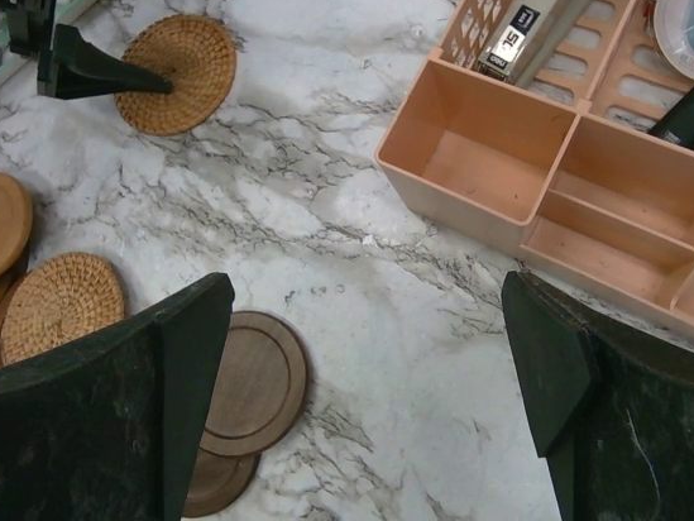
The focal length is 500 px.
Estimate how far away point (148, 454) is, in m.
0.095
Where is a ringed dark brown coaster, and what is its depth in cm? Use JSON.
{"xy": [262, 382], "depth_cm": 31.5}
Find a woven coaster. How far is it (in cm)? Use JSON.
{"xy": [188, 49], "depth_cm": 40.0}
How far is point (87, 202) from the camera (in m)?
0.389
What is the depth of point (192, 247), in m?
0.361
